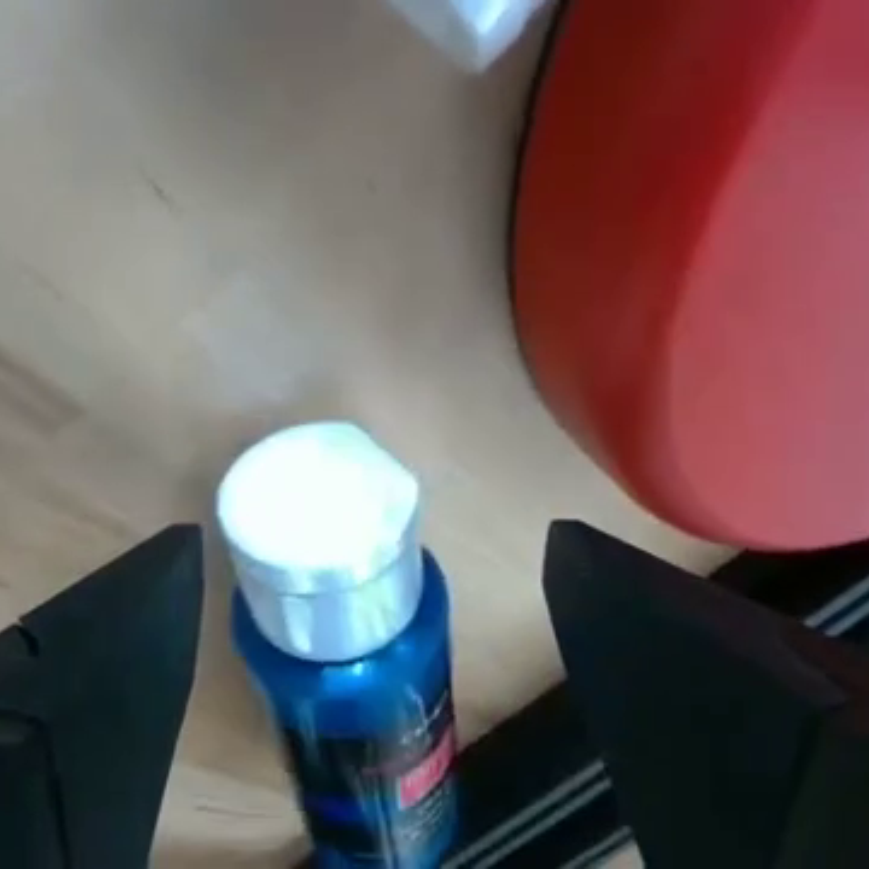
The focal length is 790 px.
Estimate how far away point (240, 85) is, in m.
0.09
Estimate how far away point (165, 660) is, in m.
0.09
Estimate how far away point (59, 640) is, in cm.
7.1
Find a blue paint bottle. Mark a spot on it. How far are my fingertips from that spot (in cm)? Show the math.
Where the fingertips would meet: at (396, 561), depth ≈ 10.9 cm
Blue paint bottle: at (341, 638), depth ≈ 9.9 cm
Ahead = object depth − fingertip depth = 9.9 − 10.9 = -1.0 cm
Right of the fingertips ≈ -0.8 cm
Down from the fingertips ≈ 0.8 cm
Distance = √(ahead² + right² + down²) = √((-1.0)² + (-0.8)² + 0.8²) = 1.5 cm
